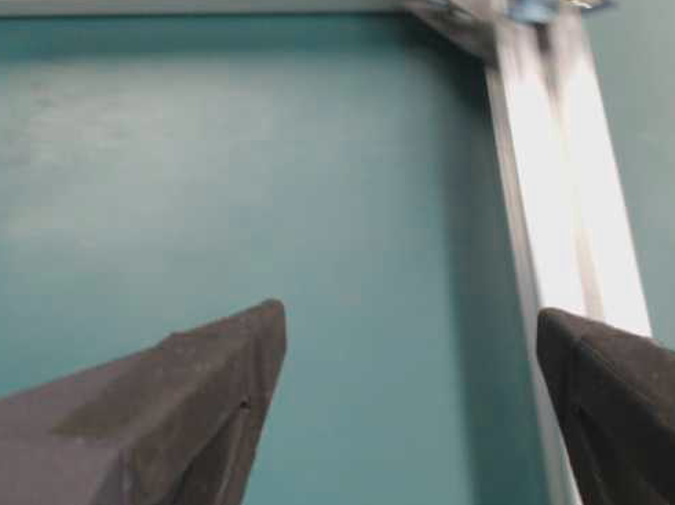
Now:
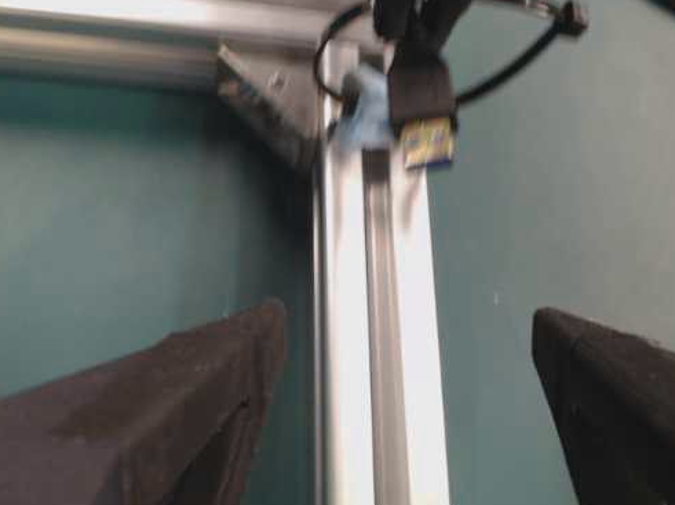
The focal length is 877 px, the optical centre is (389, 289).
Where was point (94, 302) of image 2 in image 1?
[335, 167]
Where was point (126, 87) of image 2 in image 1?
[334, 15]
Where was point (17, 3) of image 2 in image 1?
out of view
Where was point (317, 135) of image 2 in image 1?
[493, 21]
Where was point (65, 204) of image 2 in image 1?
[303, 101]
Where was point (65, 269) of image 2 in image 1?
[310, 145]
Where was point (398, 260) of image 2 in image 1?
[572, 101]
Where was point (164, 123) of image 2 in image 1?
[367, 37]
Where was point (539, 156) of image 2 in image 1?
out of view
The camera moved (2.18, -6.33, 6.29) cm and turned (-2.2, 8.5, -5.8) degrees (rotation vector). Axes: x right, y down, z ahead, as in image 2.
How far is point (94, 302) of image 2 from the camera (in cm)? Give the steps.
Same point in image 1: (335, 167)
Lens distortion: small
Without the rotation = (335, 167) rotated by (2.2, -8.5, 5.8) degrees = (216, 118)
Parallax in y = 118 - 302 = -184 px
Pixels from centre = 118 - 289 = -171 px
Depth = (focal length * move down - pixels from centre * move ahead) / parallax = (877 * (-6.33) - (-171) * 6.29) / (-184) = (-5551.41 - (-1075.59)) / (-184) = -4475.82 / (-184) = 24.3 cm
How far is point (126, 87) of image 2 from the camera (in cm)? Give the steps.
Same point in image 1: (334, 15)
Lens distortion: small
Without the rotation = (334, 15) rotated by (2.2, -8.5, 5.8) degrees = (231, -39)
Parallax in y = -39 - 87 = -126 px
Pixels from centre = -39 - 289 = -328 px
Depth = (focal length * move down - pixels from centre * move ahead) / parallax = (877 * (-6.33) - (-328) * 6.29) / (-126) = (-5551.41 - (-2063.12)) / (-126) = -3488.29 / (-126) = 27.7 cm
